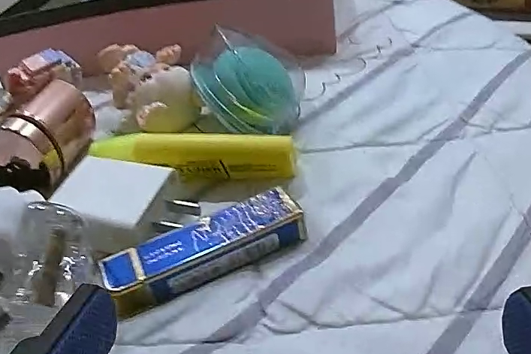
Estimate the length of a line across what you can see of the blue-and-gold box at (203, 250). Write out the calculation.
True size ≈ 2.2 cm
Edges: (192, 223), (215, 277)
Size in pixels = √((215 - 192)² + (277 - 223)²) = 59 px
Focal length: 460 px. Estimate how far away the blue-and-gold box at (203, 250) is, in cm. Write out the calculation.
Depth = focal length · true size / size in pixels = 460 · 2.2 / 59 = 17.2 cm
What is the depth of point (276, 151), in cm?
19.8
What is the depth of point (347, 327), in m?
0.141
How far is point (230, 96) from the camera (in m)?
0.222
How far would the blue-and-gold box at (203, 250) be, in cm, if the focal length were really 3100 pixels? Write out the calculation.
Depth = focal length · true size / size in pixels = 3100 · 2.2 / 59 = 115.6 cm
